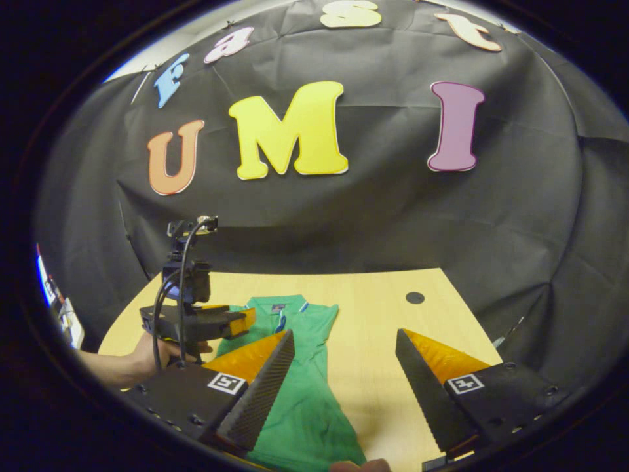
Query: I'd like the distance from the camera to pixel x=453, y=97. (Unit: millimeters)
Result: 334 mm.
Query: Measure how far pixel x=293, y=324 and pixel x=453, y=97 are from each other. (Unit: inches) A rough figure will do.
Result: 31 in.
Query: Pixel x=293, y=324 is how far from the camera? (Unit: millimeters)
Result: 456 mm.
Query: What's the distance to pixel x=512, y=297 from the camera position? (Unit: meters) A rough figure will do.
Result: 0.41 m.
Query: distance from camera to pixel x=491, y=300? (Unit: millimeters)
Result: 471 mm.
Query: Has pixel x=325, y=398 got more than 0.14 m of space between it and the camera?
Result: Yes.
